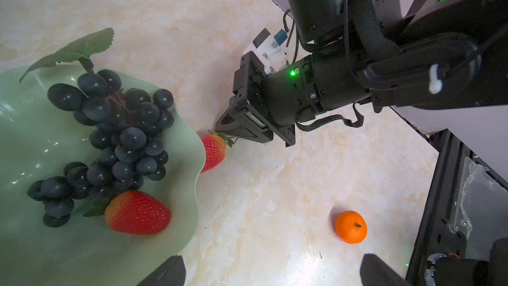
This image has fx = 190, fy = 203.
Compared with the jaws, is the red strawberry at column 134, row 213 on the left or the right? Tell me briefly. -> Hmm, left.
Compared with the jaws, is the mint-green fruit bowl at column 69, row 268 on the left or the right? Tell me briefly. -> Hmm, left.
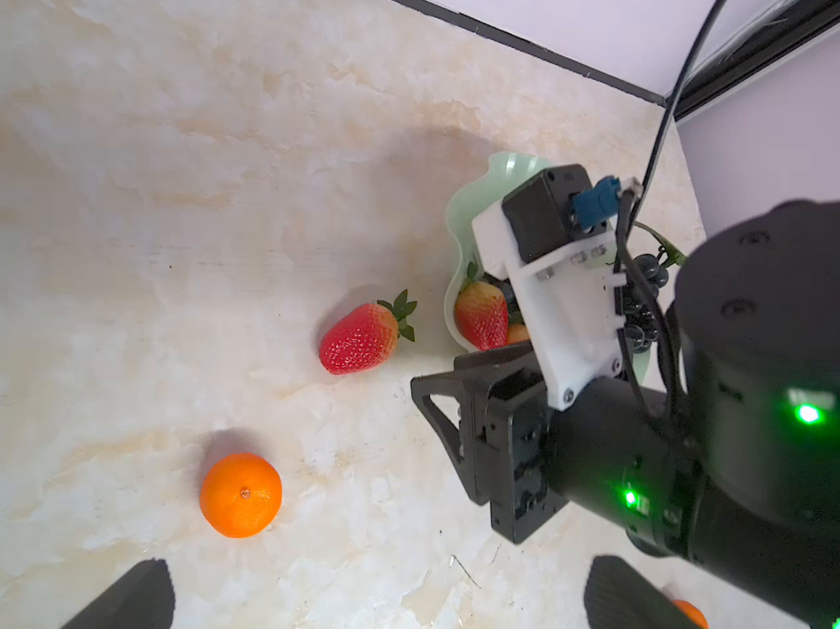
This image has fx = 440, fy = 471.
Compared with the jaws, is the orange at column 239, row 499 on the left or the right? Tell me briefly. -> Hmm, left.
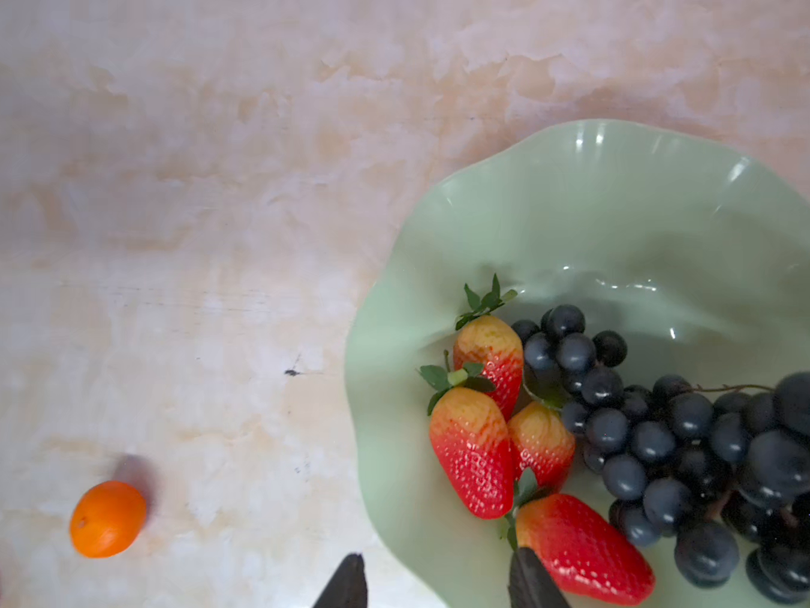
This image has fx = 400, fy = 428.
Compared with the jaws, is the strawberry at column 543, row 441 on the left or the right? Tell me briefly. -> Hmm, right.
